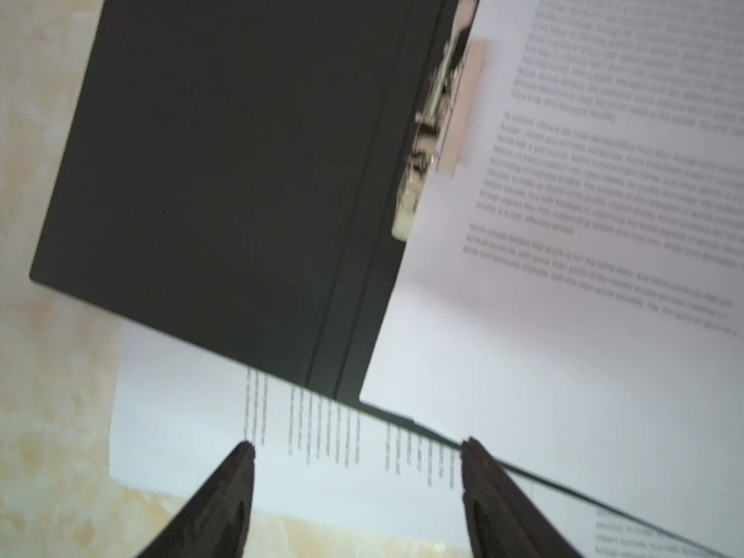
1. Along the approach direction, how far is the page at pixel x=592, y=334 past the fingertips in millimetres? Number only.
80
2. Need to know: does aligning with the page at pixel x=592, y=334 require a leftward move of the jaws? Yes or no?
no
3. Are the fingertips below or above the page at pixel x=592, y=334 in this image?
below
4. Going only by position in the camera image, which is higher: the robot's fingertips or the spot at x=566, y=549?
the robot's fingertips
